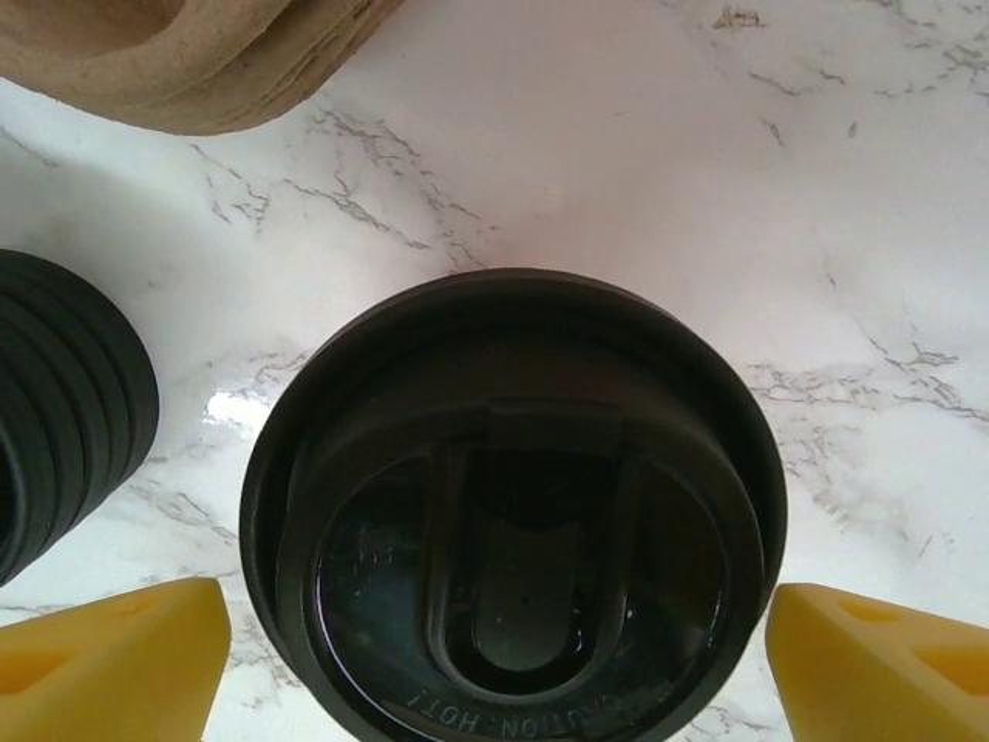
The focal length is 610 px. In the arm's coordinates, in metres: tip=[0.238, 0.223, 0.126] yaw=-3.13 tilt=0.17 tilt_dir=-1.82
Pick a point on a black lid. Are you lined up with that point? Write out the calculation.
Black lid: pixel (513, 526)
Where the gripper would land: (498, 610)
Offset right in the image ≈ 0.001 m
Offset up in the image ≈ 0.018 m
Image right, in the arm's axes = (cos(yaw), sin(yaw)) = (cos(-3.13), sin(-3.13)) = (-1.000, -0.012)
Image up, in the arm's axes = (-sin(yaw), cos(yaw)) = (0.012, -1.000)
Move = offset right × image right + offset up × image up = 0.001 × (-1.000, -0.012) + 0.018 × (0.012, -1.000) = (-0.001, -0.018) m
Target = tip + move = (0.238, 0.223) + (-0.001, -0.018) = (0.237, 0.205) m
Length of the move = √((-0.001)² + (-0.018)²) = 0.018 m
Lined up (within 0.02 m)? 0.018 < 0.02, so yes
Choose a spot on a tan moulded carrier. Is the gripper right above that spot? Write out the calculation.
Tan moulded carrier: pixel (166, 65)
Where the gripper would land: (498, 610)
Offset right in the image ≈ -0.054 m
Offset up in the image ≈ 0.083 m
Image right, in the arm's axes = (cos(yaw), sin(yaw)) = (cos(-3.13), sin(-3.13)) = (-1.000, -0.012)
Image up, in the arm's axes = (-sin(yaw), cos(yaw)) = (0.012, -1.000)
Move = offset right × image right + offset up × image up = -0.054 × (-1.000, -0.012) + 0.083 × (0.012, -1.000) = (0.055, -0.082) m
Target = tip + move = (0.238, 0.223) + (0.055, -0.082) = (0.293, 0.141) m
Length of the move = √(0.055² + (-0.082)²) = 0.099 m
Lined up (within 0.02 m)? 0.099 ≥ 0.02, so no
